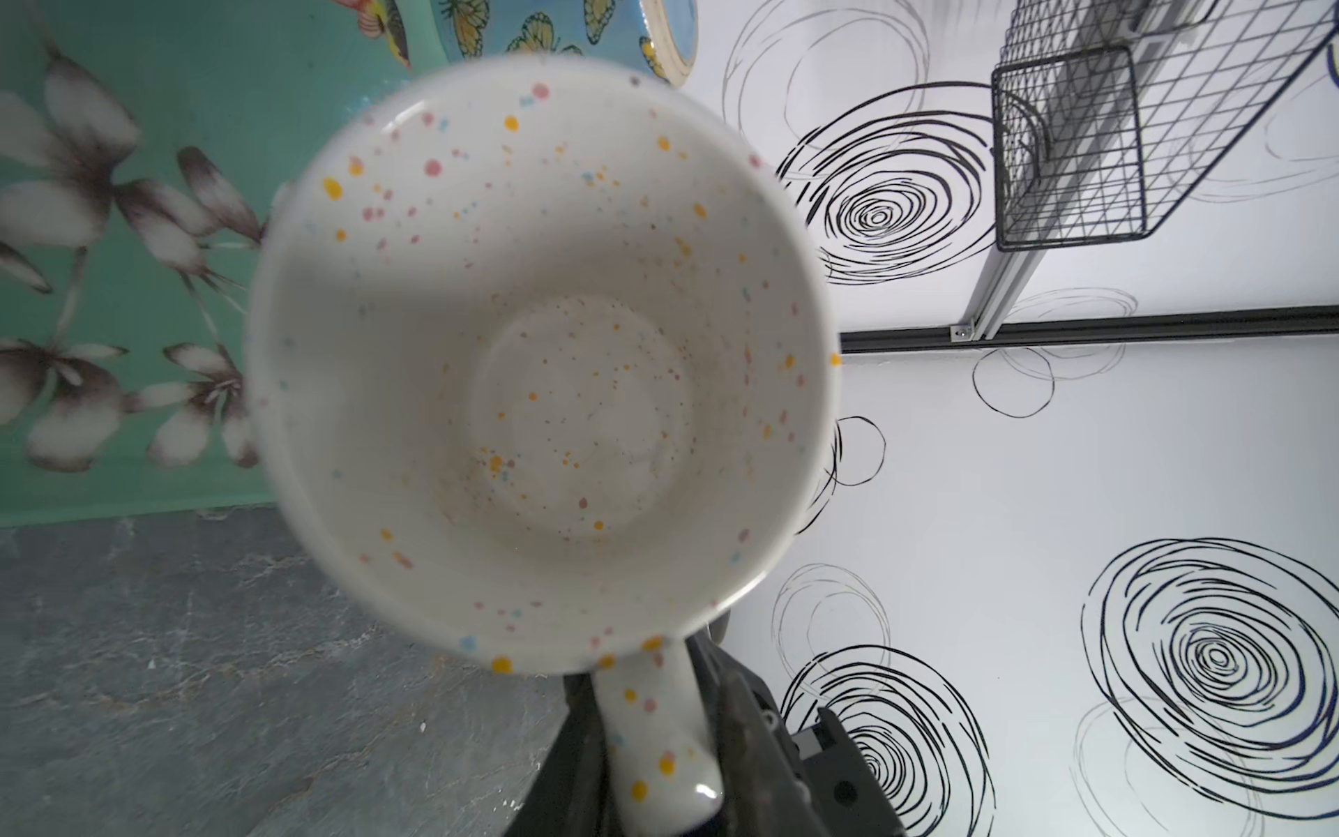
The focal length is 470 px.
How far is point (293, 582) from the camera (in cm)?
18.2
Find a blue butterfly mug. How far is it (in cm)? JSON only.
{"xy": [639, 33], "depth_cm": 21.6}
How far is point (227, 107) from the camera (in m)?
0.157
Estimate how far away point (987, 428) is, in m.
0.791
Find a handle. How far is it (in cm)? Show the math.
Location: (667, 786)
Edge pixels: (607, 751), (707, 726)
Size in pixels = sqrt((707 - 607)^2 + (751 - 726)^2) = 103 px
Physical size ≈ 1.7 cm
Distance = focal length * physical size / size in pixels = 470 * 1.7 / 103 = 7.8 cm
